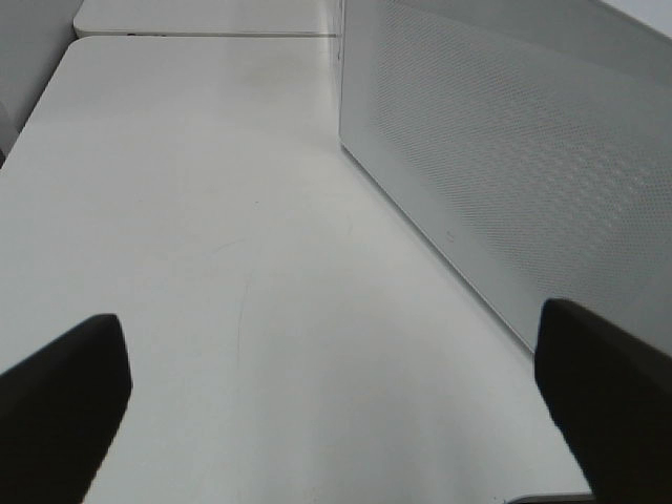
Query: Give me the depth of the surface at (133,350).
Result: 39.6 cm
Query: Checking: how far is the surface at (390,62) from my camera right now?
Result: 41.3 cm
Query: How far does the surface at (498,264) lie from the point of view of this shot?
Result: 39.0 cm
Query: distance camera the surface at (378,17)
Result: 40.4 cm
